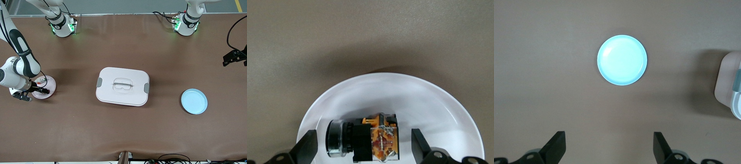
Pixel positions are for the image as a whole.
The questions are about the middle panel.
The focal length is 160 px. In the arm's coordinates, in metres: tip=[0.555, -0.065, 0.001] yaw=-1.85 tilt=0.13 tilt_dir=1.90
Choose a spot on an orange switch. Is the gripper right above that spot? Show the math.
Orange switch: at (363, 139)
Spot straight below the gripper: (364, 131)
Offset right in the picture ≈ 0.002 m
Offset up in the picture ≈ 0.002 m
Picture right, in the arm's axes = (cos(yaw), sin(yaw)) = (cos(-1.85), sin(-1.85)) = (-0.276, -0.961)
Picture up, in the arm's axes = (-sin(yaw), cos(yaw)) = (0.961, -0.276)
Move = offset right × picture right + offset up × picture up = 0.002 × (-0.276, -0.961) + 0.002 × (0.961, -0.276) = (0.001, -0.002) m
Target = tip + move = (0.555, -0.065) + (0.001, -0.002) = (0.556, -0.067) m
Distance to move = √(0.001² + (-0.002)²) = 0.002 m
Lined up (within 0.02 m)? 0.002 < 0.02, so yes
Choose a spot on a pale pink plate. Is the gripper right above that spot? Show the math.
Pale pink plate: at (407, 94)
Spot straight below the gripper: (364, 131)
Offset right in the picture ≈ 0.043 m
Offset up in the picture ≈ 0.039 m
Picture right, in the arm's axes = (cos(yaw), sin(yaw)) = (cos(-1.85), sin(-1.85)) = (-0.276, -0.961)
Picture up, in the arm's axes = (-sin(yaw), cos(yaw)) = (0.961, -0.276)
Move = offset right × picture right + offset up × picture up = 0.043 × (-0.276, -0.961) + 0.039 × (0.961, -0.276) = (0.026, -0.052) m
Target = tip + move = (0.555, -0.065) + (0.026, -0.052) = (0.581, -0.117) m
Distance to move = √(0.026² + (-0.052)²) = 0.058 m
Lined up (within 0.02 m)? 0.058 ≥ 0.02, so no
